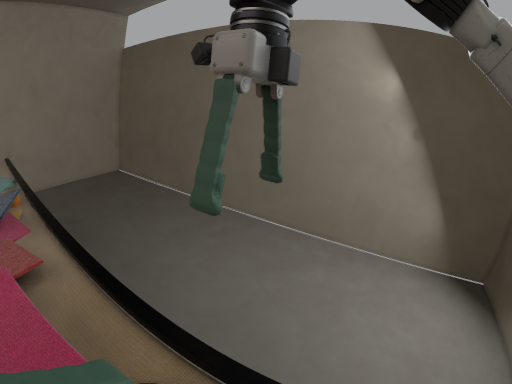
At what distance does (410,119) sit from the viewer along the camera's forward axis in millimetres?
1707

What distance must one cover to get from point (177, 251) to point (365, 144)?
1757 mm

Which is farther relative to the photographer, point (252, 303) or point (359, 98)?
point (359, 98)

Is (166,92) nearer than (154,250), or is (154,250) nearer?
(154,250)

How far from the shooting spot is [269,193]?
2525mm

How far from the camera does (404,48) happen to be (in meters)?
1.56

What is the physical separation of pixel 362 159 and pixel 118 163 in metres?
3.65

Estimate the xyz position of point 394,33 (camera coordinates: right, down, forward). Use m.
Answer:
(1.119, -1.281, 1.563)

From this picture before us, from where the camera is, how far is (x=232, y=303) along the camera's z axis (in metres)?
1.45

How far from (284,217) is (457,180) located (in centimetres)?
165.8

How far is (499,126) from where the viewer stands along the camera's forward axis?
1.31m

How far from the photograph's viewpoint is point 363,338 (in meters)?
1.21

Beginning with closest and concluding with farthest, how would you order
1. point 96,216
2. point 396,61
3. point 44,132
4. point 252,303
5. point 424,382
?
point 424,382
point 252,303
point 396,61
point 96,216
point 44,132

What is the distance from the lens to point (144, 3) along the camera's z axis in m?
2.61

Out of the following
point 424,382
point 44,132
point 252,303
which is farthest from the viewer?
point 44,132

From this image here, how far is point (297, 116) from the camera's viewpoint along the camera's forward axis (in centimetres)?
218.3

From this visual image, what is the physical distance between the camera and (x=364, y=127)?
75.49 inches

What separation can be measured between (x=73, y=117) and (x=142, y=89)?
110.3cm

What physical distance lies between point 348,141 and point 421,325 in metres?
1.53

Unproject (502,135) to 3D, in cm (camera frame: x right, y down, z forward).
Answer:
(196.3, -45.0, 130.9)

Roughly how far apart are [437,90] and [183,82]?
8.592ft

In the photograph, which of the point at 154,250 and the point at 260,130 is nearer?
the point at 154,250

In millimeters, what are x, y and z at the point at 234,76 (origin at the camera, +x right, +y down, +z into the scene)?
(-20, -105, 215)
